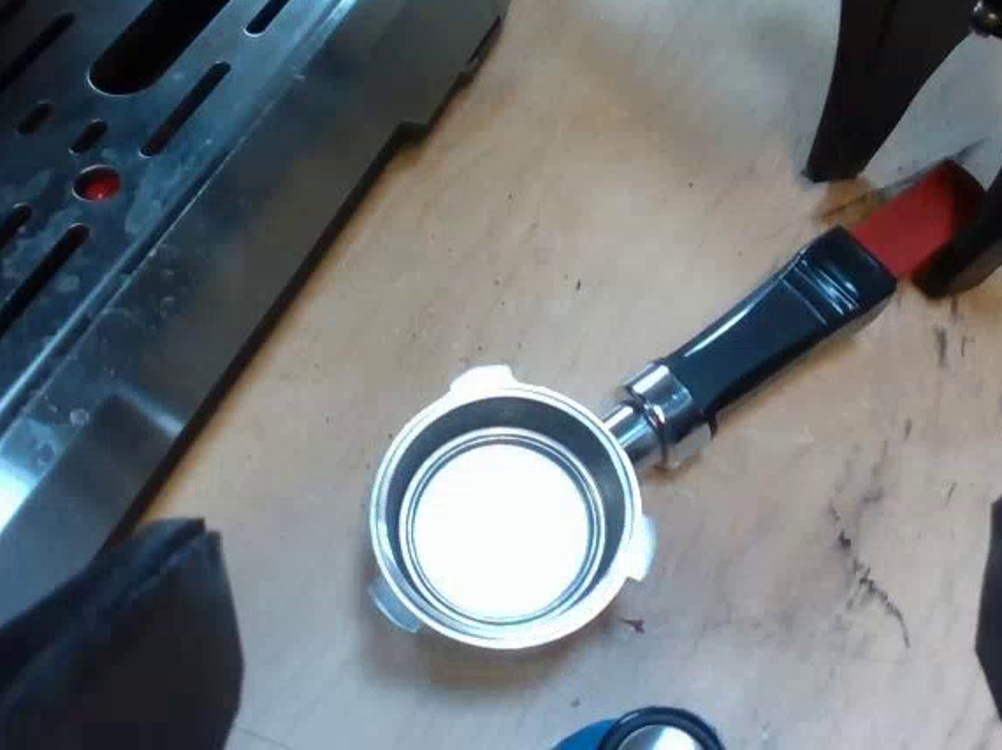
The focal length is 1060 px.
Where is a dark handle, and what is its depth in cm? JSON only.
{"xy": [832, 288], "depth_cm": 28.9}
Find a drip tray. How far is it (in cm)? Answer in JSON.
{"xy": [215, 69], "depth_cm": 28.1}
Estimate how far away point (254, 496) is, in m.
0.275
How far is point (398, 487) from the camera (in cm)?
24.1
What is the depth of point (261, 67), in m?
0.280
